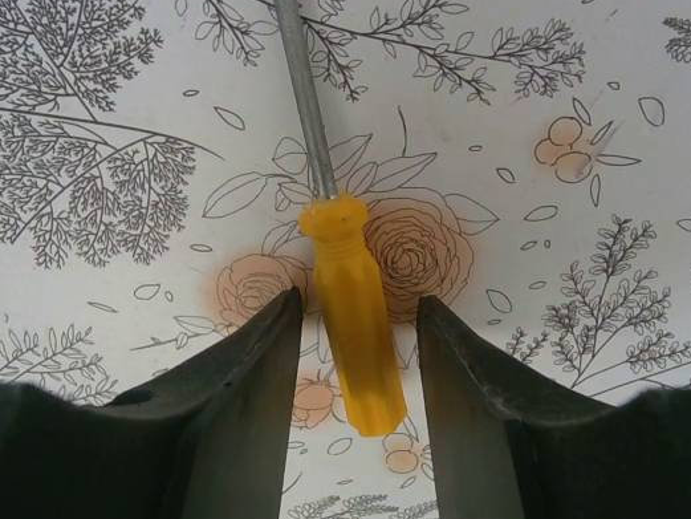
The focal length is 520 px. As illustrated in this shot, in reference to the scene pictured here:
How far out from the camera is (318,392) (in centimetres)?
16.4

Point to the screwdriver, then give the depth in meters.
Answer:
(341, 282), 0.134 meters

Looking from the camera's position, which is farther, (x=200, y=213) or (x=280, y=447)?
(x=200, y=213)

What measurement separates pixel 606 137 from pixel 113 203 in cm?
13.0

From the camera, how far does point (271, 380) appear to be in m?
0.103

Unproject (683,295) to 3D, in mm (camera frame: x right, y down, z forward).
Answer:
(96, 10, 144)

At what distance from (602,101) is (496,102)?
26mm

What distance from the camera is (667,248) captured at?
0.139 metres

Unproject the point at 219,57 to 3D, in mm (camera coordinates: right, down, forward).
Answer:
(-31, -49, 126)

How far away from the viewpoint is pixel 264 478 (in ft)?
0.324

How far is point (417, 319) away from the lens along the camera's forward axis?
0.151m

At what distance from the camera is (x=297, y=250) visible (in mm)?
145

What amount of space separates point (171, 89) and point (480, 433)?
108 mm

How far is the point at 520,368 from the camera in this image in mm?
92

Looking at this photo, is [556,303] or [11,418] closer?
[11,418]

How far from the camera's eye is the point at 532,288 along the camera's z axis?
0.477 feet

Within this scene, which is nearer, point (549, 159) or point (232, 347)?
point (232, 347)

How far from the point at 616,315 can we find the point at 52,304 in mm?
164
